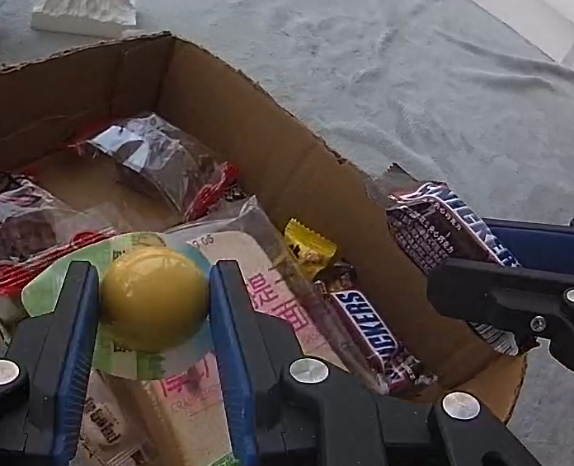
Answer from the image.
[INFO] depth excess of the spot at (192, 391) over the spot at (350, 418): 98 mm
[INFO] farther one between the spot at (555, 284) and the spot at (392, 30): the spot at (392, 30)
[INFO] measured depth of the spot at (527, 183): 453 mm
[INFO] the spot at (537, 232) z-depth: 166 mm
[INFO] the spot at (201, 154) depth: 263 mm
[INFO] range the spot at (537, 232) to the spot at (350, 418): 122 mm
